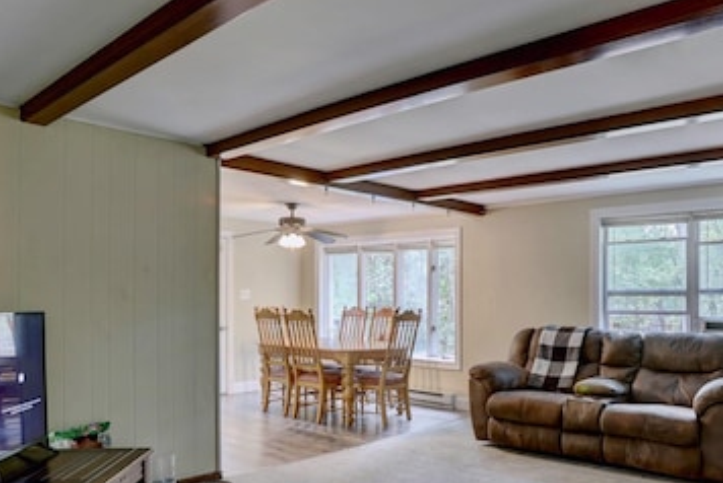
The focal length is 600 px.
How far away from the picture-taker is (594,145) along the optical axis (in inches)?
157

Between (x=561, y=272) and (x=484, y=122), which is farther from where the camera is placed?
(x=561, y=272)

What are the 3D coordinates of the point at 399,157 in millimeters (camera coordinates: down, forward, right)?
(-600, 4462, 290)

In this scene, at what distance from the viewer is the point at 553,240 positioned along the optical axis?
603cm

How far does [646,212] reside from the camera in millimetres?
5349

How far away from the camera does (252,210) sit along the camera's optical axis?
23.3 feet

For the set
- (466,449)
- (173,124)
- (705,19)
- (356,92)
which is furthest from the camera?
(466,449)

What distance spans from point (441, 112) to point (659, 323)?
3.29 m

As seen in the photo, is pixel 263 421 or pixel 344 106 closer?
pixel 344 106

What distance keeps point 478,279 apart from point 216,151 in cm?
356

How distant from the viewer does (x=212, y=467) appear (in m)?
4.01

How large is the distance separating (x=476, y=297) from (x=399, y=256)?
131cm

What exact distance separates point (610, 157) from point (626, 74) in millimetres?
1703

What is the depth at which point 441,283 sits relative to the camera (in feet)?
23.5

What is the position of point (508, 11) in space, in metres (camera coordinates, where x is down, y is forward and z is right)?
(-0.81, 2.20, 0.53)

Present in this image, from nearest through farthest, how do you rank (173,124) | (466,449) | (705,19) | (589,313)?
(705,19) → (173,124) → (466,449) → (589,313)

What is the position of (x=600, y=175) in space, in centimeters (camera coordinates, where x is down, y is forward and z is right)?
(-51, 464, 187)

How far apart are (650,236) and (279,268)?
497cm

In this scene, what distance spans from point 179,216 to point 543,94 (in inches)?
93.3

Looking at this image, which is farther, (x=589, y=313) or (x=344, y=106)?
(x=589, y=313)

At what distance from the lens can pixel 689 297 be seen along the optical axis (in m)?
5.08

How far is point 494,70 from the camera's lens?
255 cm

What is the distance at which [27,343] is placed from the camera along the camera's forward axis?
2918 millimetres
